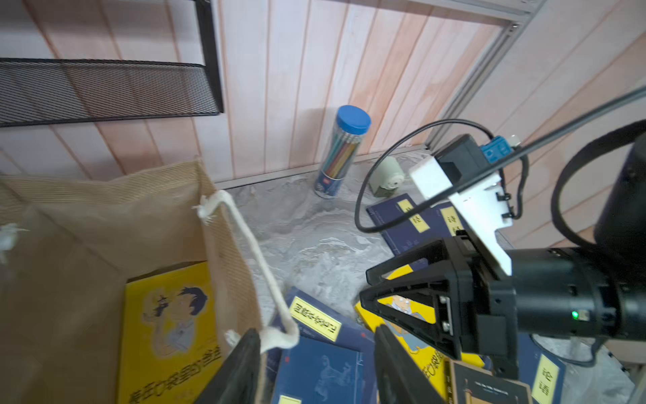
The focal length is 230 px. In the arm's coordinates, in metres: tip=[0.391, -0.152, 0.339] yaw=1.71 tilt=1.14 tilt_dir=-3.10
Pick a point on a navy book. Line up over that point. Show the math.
Navy book: at (321, 369)
Spot straight below the gripper: (276, 377)
Gap right in the image ≈ 0.067 m
Gap up in the image ≈ 0.010 m
Image right, in the arm's axes = (cos(yaw), sin(yaw)) = (cos(1.71), sin(1.71)) = (-0.139, 0.990)
Image up, in the arm's axes = (-sin(yaw), cos(yaw)) = (-0.990, -0.139)
Move = gap right × image right + gap up × image up = 0.067 × (-0.139, 0.990) + 0.010 × (-0.990, -0.139) = (-0.019, 0.065) m
New position = tip + move = (0.391, -0.152) + (-0.019, 0.065) = (0.372, -0.087) m
Distance to move = √((-0.019)² + 0.065²) = 0.068 m
Lined up already (within 0.02 m)? 0.068 ≥ 0.02, so no
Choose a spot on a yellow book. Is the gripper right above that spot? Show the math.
Yellow book: at (171, 359)
Spot straight below the gripper: (276, 377)
Gap right in the image ≈ -0.148 m
Gap up in the image ≈ 0.019 m
Image right, in the arm's axes = (cos(yaw), sin(yaw)) = (cos(1.71), sin(1.71)) = (-0.139, 0.990)
Image up, in the arm's axes = (-sin(yaw), cos(yaw)) = (-0.990, -0.139)
Move = gap right × image right + gap up × image up = -0.148 × (-0.139, 0.990) + 0.019 × (-0.990, -0.139) = (0.002, -0.149) m
New position = tip + move = (0.391, -0.152) + (0.002, -0.149) = (0.393, -0.301) m
Distance to move = √(0.002² + (-0.149)²) = 0.149 m
Lined up (within 0.02 m)? 0.149 ≥ 0.02, so no
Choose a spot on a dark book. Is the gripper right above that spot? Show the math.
Dark book: at (476, 388)
Spot straight below the gripper: (276, 377)
Gap right in the image ≈ 0.326 m
Gap up in the image ≈ -0.012 m
Image right, in the arm's axes = (cos(yaw), sin(yaw)) = (cos(1.71), sin(1.71)) = (-0.139, 0.990)
Image up, in the arm's axes = (-sin(yaw), cos(yaw)) = (-0.990, -0.139)
Move = gap right × image right + gap up × image up = 0.326 × (-0.139, 0.990) + (-0.012) × (-0.990, -0.139) = (-0.033, 0.324) m
New position = tip + move = (0.391, -0.152) + (-0.033, 0.324) = (0.358, 0.172) m
Distance to move = √((-0.033)² + 0.324²) = 0.326 m
Lined up (within 0.02 m)? 0.326 ≥ 0.02, so no
